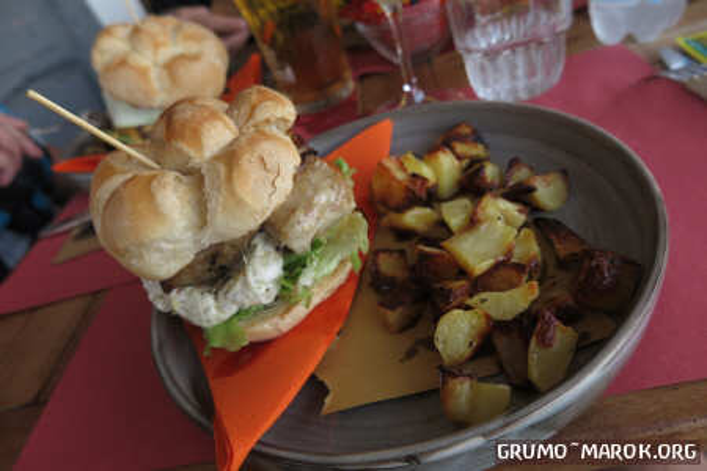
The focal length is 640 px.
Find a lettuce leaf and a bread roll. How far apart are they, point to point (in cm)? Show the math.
Lettuce leaf: at (299, 277), depth ≈ 30.2 cm
Bread roll: at (192, 186), depth ≈ 28.4 cm
Difference in the image plane ≈ 6.2 cm
Depth difference = 30.2 - 28.4 = 1.8 cm
Total distance = √(difference in the image plane² + depth difference²) = √(6.2² + 1.8²) = 6.5 cm
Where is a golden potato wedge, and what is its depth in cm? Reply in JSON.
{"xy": [550, 352], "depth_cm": 24.3}
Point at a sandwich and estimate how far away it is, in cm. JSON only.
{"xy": [230, 219], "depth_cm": 27.8}
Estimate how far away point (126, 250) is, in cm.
27.9
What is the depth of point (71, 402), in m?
0.318
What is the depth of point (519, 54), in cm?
39.8
